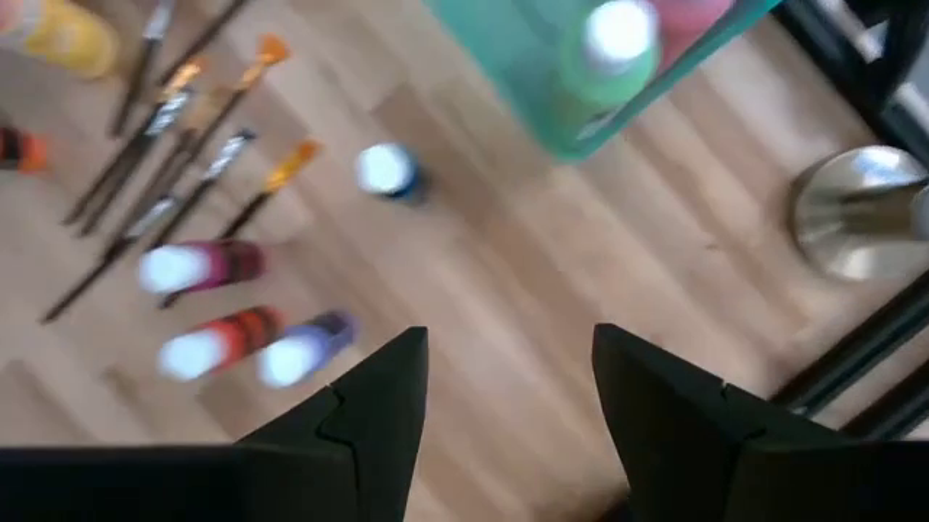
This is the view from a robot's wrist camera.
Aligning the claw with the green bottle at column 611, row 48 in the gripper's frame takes 47 millimetres to the right and 70 millimetres up.
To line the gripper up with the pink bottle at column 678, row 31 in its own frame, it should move 89 millimetres to the right and 81 millimetres up.
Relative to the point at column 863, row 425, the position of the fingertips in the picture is higher.
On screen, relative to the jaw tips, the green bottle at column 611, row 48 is higher.
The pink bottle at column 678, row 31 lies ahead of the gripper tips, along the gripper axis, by 157 millimetres.
